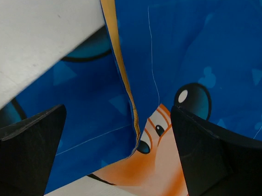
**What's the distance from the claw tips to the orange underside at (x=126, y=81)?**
0.107 m.

